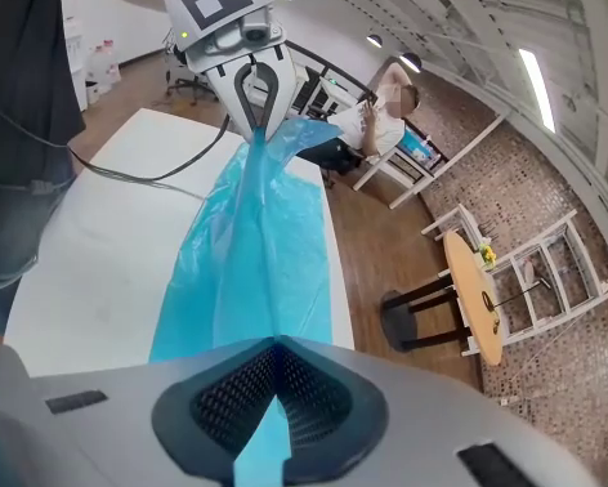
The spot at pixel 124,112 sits 1.18 meters from the camera.
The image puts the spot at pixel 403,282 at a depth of 2.01 meters.
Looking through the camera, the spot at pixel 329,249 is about 0.47 meters away.
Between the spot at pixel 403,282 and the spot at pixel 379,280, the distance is 0.43 meters.
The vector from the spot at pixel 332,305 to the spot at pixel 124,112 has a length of 2.39 meters.
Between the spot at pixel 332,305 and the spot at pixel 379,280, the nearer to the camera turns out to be the spot at pixel 332,305.
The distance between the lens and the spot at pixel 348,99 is 1.98 meters.
